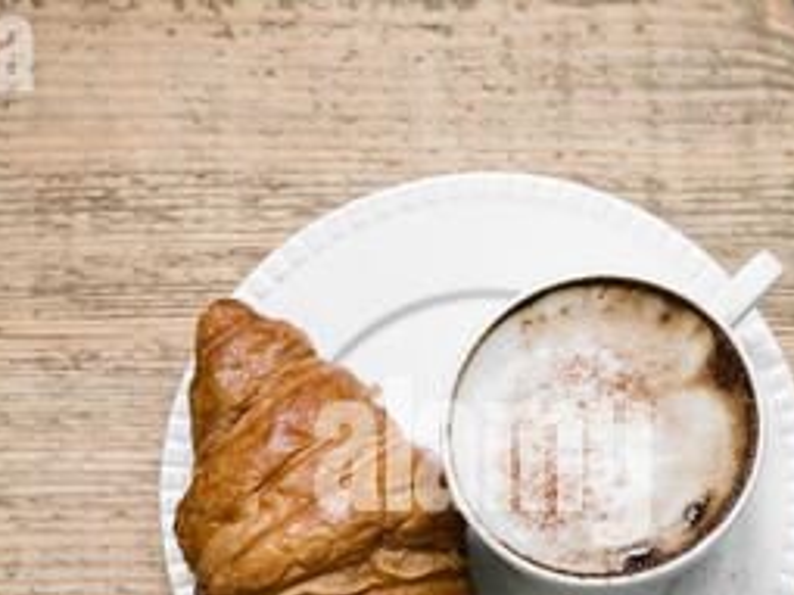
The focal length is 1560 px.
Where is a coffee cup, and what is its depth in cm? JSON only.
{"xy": [608, 428], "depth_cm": 45.2}
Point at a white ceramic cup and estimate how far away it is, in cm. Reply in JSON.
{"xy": [723, 322], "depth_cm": 44.2}
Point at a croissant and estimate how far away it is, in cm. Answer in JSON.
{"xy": [331, 549], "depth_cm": 44.6}
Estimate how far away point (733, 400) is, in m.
0.445
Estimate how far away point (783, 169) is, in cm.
52.5
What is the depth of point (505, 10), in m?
0.528
